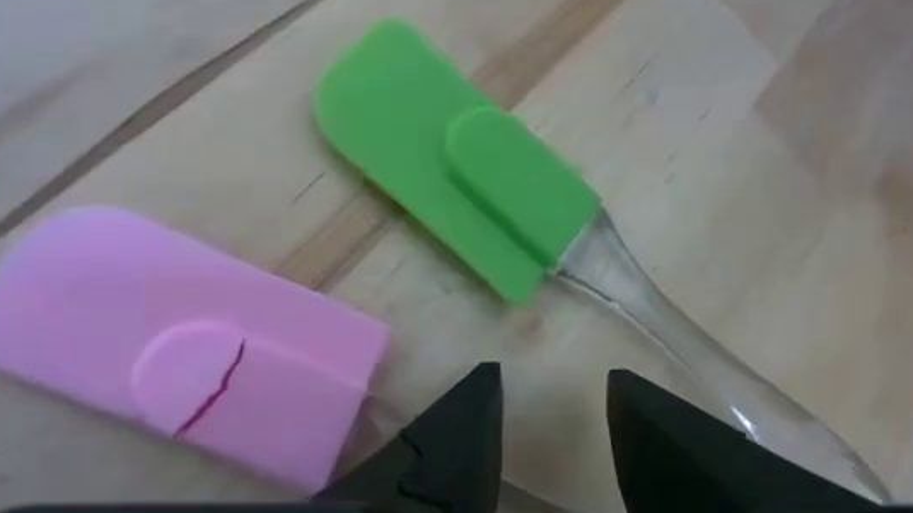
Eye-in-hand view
Facing the camera, which way do I nudge the small pink spatula seen at 176,348 so it gets nearer the small green spatula seen at 449,161, my right or left?
left
Printing this photo line by line beginning at the top, would the small pink spatula seen at 176,348 start printing earlier than the small green spatula seen at 449,161?
no
From the camera's view, does putting your hand on the right side of the small pink spatula seen at 176,348 and pushing move the small pink spatula seen at 176,348 toward the small green spatula seen at 449,161?
no
